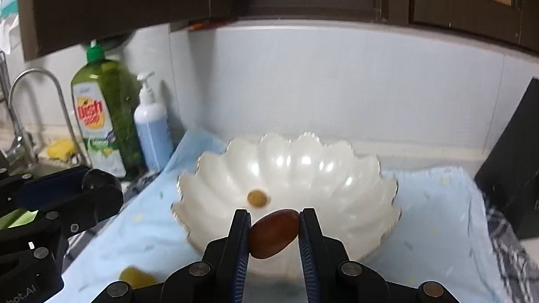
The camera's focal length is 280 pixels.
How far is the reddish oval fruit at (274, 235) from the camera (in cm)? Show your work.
Real span: about 1.7 cm
Edge pixels: (265, 216), (282, 250)
Span in the image = sqrt((282 - 265)^2 + (250 - 216)^2) = 38 px
Depth = focal length * real span / span in the image = 280 * 1.7 / 38 = 12.5 cm
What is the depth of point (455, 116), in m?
0.406
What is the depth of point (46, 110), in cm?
56.2
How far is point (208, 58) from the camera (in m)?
0.435
